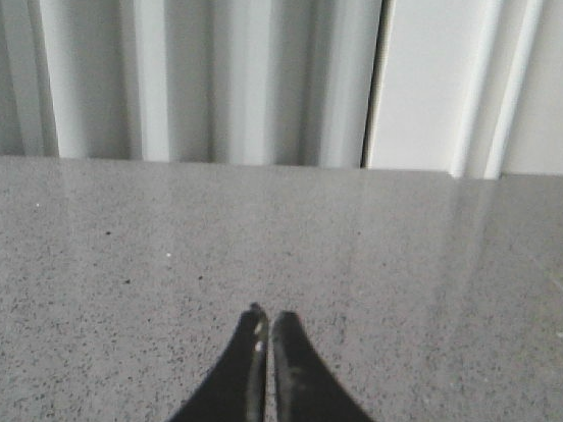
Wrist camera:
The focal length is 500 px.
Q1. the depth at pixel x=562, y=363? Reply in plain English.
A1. 36.3cm, roughly.

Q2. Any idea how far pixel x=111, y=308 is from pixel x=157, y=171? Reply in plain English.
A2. approx 30.2cm

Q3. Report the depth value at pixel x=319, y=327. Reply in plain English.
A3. 38.0cm or so.

